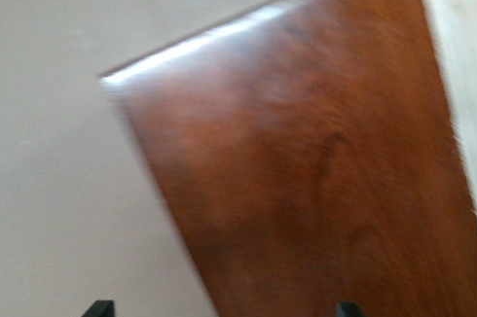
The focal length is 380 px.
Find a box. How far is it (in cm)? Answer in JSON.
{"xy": [311, 204], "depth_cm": 33.1}
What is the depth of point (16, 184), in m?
0.529
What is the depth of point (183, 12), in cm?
47.5
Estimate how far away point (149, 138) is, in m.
0.313
